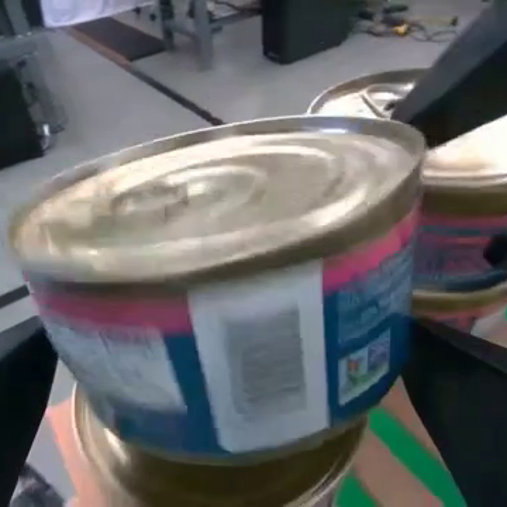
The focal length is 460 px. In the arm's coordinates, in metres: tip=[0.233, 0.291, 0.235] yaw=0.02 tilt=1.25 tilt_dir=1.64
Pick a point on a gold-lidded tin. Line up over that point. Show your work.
Gold-lidded tin: at (221, 282)
Going straight down, the gripper lands at: (232, 337)
Error right in the picture ≈ 0.001 m
Error up in the picture ≈ -0.023 m (measured in the arm's xy plane; from this camera angle, the point appears above the landing spot)
Picture right, in the arm's axes = (cos(yaw), sin(yaw)) = (cos(0.02), sin(0.02)) = (1.000, 0.020)
Picture up, in the arm's axes = (-sin(yaw), cos(yaw)) = (-0.020, 1.000)
Move = error right · picture right + error up · picture up = 0.001 · (1.000, 0.020) + (-0.023) · (-0.020, 1.000) = (0.001, -0.023) m
Goal = tip + move = (0.233, 0.291) + (0.001, -0.023) = (0.234, 0.268) m
Length of the move = √(0.001² + (-0.023)²) = 0.023 m
Lined up before the move (within 0.02 m)? 0.023 ≥ 0.02, so no
